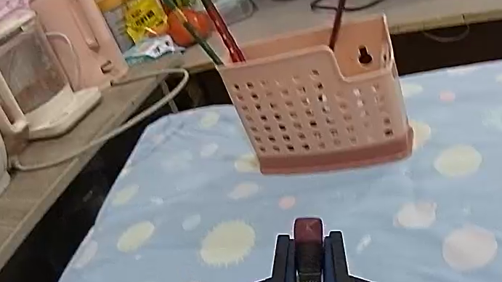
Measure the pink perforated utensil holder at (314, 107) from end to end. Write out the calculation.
Real size ~ 18.4 cm
Endpoints: (241, 118), (399, 84)
Size in pixels = sqrt((399 - 241)**2 + (118 - 84)**2) = 162 px
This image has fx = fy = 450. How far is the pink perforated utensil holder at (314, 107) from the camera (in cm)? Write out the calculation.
Depth = focal length * real size / size in pixels = 450 * 18.4 / 162 = 51.1 cm
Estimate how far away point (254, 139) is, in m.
0.53
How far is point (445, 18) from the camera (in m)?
0.74
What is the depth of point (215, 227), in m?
0.49
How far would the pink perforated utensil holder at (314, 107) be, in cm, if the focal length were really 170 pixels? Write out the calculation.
Depth = focal length * real size / size in pixels = 170 * 18.4 / 162 = 19.3 cm
